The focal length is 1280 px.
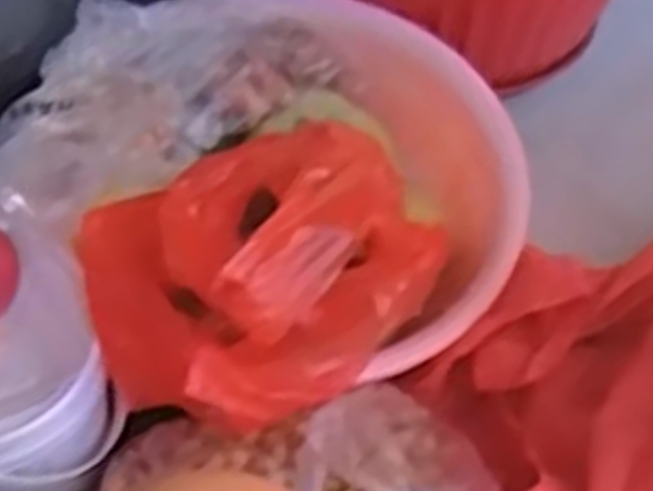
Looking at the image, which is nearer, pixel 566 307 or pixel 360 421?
pixel 360 421

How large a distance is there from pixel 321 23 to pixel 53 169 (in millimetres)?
268

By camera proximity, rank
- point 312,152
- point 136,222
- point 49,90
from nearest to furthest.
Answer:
1. point 312,152
2. point 136,222
3. point 49,90

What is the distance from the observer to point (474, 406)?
880mm

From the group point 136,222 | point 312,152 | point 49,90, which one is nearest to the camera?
point 312,152

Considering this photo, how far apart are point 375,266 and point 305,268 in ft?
0.28

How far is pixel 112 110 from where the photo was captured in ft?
2.98

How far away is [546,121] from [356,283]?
388 millimetres

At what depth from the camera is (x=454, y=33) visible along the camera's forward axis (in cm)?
102.8

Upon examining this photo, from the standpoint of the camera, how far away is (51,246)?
76.4 centimetres

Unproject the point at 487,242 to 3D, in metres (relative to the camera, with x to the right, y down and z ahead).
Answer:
(0.113, -0.002, 0.904)

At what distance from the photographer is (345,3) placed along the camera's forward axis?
3.258 feet

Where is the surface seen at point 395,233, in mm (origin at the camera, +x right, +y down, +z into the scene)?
(38, -7, 717)

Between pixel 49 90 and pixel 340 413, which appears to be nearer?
pixel 340 413

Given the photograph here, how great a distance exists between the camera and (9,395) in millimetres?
734

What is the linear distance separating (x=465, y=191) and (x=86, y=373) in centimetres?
33.1

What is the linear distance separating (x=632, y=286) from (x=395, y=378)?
0.19 metres

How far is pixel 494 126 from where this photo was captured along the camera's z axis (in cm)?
93.1

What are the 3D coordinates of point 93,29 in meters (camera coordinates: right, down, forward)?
(-0.177, -0.164, 0.962)

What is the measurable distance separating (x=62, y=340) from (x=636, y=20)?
66.1 centimetres

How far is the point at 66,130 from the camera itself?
89.0 cm

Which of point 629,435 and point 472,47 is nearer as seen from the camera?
point 629,435

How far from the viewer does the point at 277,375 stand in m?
0.74
